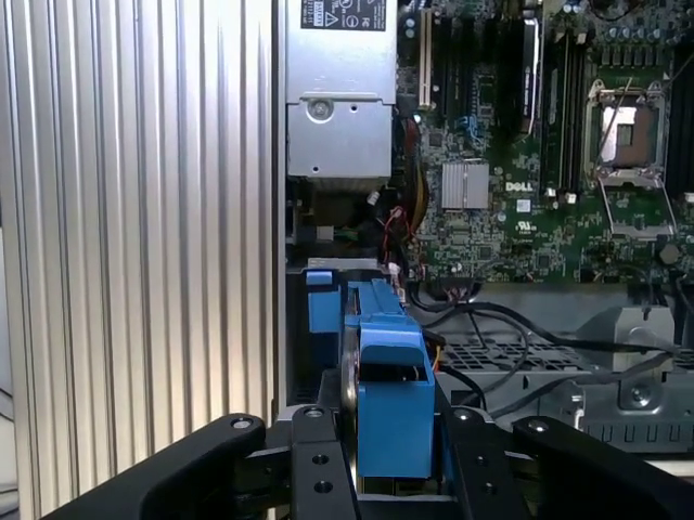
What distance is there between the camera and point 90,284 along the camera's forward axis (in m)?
0.427

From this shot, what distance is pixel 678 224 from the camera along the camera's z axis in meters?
0.416

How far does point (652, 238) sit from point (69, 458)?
0.607 m

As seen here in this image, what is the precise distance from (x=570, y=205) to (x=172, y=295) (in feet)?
1.320

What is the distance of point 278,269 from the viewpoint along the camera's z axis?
0.260 m

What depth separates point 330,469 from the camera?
0.089m

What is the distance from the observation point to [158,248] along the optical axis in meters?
0.426

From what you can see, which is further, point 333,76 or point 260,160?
point 260,160

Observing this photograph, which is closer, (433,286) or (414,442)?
(414,442)

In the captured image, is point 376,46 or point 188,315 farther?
point 188,315

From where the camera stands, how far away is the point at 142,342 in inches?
17.07

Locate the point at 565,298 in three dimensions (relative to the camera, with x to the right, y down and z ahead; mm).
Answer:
(221, 34, 433)

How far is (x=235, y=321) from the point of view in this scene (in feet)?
1.427

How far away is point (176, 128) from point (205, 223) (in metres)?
0.097

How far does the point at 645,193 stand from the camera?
0.412 metres

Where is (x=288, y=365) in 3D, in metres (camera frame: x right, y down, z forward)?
(-0.039, 0.067, 0.287)

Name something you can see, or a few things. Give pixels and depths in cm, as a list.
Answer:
- disk (390, 379): 12.1 cm

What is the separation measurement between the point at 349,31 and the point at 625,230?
301 millimetres
